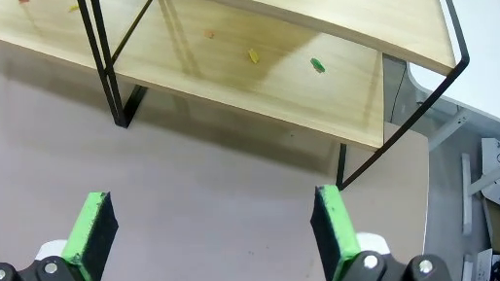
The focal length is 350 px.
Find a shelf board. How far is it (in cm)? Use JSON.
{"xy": [169, 54], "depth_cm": 48.2}
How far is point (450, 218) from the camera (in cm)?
142.7
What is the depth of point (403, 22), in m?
0.316
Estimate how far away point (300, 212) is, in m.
0.555
